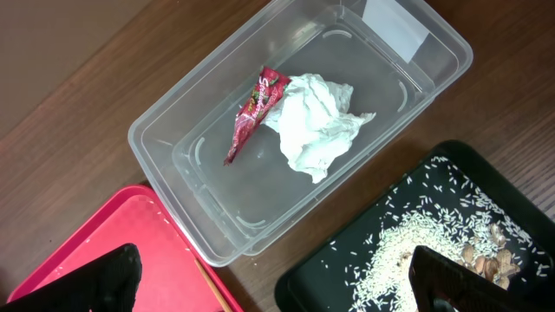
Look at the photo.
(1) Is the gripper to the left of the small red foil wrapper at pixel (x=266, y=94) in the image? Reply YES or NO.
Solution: NO
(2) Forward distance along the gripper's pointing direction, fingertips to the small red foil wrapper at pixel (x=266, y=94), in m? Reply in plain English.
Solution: The axial distance from the jaws to the small red foil wrapper at pixel (x=266, y=94) is 0.283 m.
